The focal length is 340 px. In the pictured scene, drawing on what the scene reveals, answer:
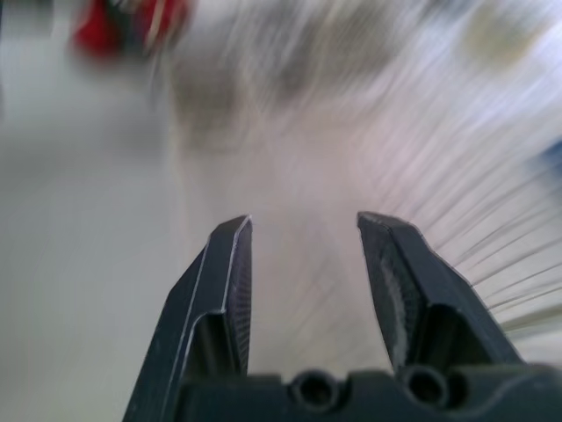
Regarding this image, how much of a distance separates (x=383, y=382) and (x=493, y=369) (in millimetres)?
18

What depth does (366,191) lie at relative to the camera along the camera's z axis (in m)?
0.36

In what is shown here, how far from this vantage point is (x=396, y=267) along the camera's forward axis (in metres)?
0.07

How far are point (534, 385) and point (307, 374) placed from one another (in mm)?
35

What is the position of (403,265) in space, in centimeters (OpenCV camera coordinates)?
(2.5, 1.1, 7.0)

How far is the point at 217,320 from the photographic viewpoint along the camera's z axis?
0.06m

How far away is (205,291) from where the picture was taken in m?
0.07

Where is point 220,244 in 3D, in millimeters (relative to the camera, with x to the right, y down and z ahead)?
(-13, 8, 78)

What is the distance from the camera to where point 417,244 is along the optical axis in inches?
2.88

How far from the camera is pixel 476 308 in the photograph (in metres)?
0.07

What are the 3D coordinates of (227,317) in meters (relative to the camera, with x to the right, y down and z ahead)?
(-0.009, 0.020, 0.063)

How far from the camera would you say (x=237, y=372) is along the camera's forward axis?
69 mm

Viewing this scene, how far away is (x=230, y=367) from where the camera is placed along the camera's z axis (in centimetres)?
6.7

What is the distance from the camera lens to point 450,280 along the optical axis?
0.07 meters
